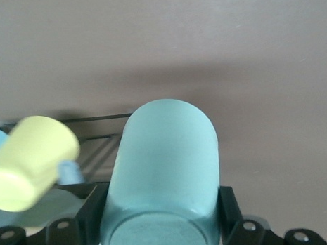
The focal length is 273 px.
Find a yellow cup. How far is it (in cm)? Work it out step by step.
Location: (23, 163)
Endpoints: (3, 143), (51, 186)
Apparent size = sqrt((51 - 3)**2 + (186 - 143)**2) = 64 px
Actual size ~ 6.5 cm
Depth = focal length * actual size / apparent size = 273 * 6.5 / 64 = 27.7 cm
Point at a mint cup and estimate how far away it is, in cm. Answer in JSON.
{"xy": [165, 176], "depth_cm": 12.6}
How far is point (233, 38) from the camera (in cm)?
36.3
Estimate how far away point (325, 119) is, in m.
0.381
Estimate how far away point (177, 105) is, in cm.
18.0
